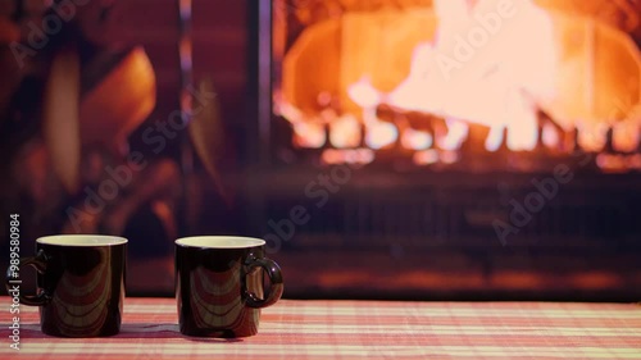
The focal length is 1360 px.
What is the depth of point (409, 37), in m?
1.55
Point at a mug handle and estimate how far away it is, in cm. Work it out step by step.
Pixel: (13, 273)
Edge pixels: (26, 304), (30, 256)
Size in the image = sqrt((30 - 26)^2 + (304 - 256)^2) = 48 px
Actual size ≈ 4.3 cm
Distance = focal length * actual size / size in the image = 1360 * 4.3 / 48 = 121.8 cm
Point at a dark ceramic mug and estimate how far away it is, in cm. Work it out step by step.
Pixel: (77, 283)
Edge pixels: (41, 237), (114, 333)
Size in the image = sqrt((114 - 41)^2 + (333 - 237)^2) = 121 px
Actual size ≈ 10.8 cm
Distance = focal length * actual size / size in the image = 1360 * 10.8 / 121 = 121.4 cm
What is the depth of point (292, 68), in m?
1.55
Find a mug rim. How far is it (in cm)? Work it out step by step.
Pixel: (81, 240)
Edge pixels: (36, 240), (127, 240)
Size in the image = 127 - 36 = 91 px
Actual size ≈ 8.6 cm
Distance = focal length * actual size / size in the image = 1360 * 8.6 / 91 = 128.5 cm
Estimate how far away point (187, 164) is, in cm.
156.4
